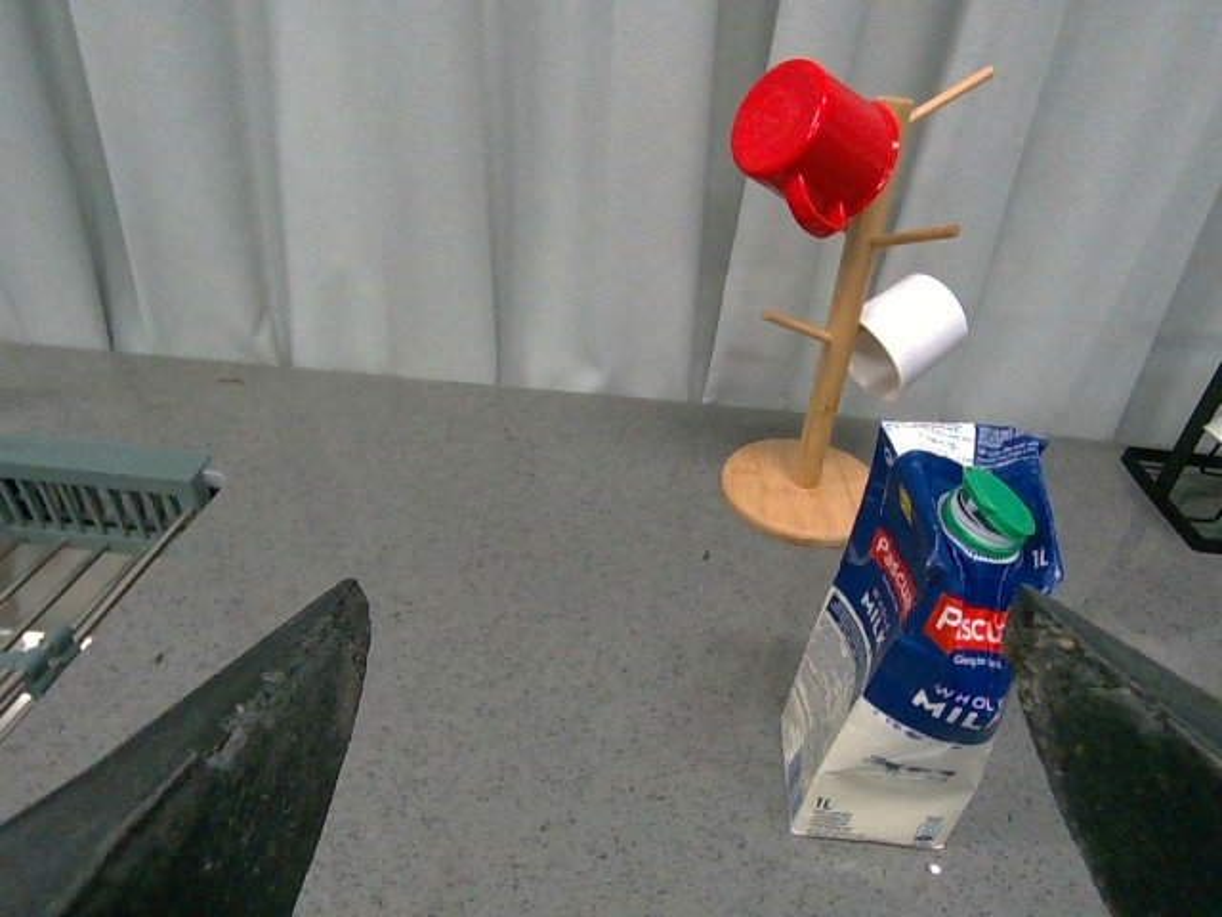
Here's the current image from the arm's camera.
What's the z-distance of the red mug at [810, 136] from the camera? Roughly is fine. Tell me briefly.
It's 40 cm away.
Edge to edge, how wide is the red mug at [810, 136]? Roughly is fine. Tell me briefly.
My estimate is 9 cm.
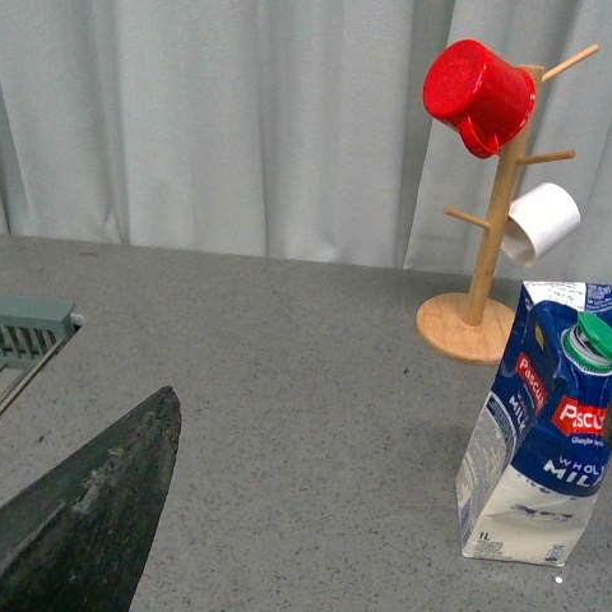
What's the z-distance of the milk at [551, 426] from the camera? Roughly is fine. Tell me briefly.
It's 28 cm away.
